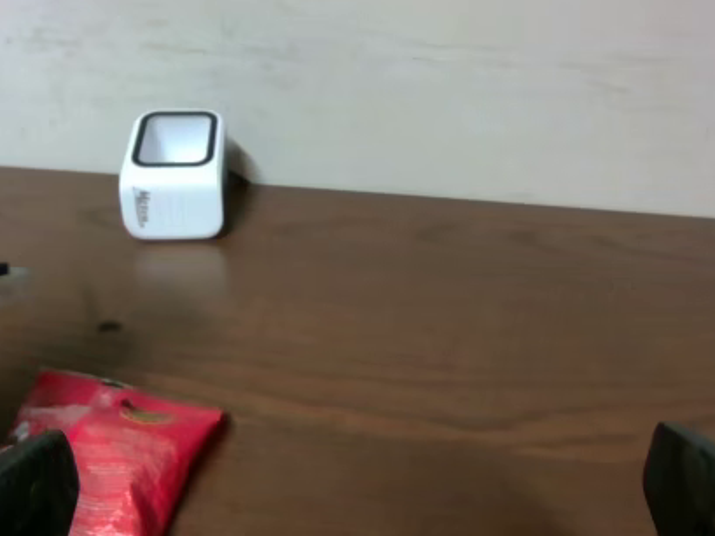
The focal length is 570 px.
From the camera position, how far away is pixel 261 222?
54.1 centimetres

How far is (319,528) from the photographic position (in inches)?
10.44

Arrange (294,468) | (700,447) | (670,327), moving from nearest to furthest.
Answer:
(700,447), (294,468), (670,327)

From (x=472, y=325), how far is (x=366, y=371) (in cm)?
9.2

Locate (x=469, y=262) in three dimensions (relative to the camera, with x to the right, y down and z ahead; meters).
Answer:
(0.095, -0.005, 0.484)

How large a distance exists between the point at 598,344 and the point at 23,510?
1.240 feet

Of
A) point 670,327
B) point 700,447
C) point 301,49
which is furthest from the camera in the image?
point 301,49

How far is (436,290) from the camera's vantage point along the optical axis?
17.50 inches

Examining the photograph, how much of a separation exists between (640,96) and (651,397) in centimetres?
31.8

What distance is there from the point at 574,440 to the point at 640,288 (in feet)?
0.63

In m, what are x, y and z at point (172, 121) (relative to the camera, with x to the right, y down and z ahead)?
(-0.174, -0.138, 0.531)

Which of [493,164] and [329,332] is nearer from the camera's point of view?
[329,332]

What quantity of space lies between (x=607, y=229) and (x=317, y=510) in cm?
40.7

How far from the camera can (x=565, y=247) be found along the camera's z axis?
1.688 ft

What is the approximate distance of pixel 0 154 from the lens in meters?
0.65

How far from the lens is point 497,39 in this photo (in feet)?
1.72

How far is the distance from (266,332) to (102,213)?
259 mm

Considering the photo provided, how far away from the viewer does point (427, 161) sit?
589 mm

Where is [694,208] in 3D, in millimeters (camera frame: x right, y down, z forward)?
(347, -61, 583)

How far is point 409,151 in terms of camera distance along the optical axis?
586 mm

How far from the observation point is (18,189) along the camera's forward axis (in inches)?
23.34

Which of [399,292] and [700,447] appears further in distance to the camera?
[399,292]

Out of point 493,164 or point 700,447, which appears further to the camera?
point 493,164
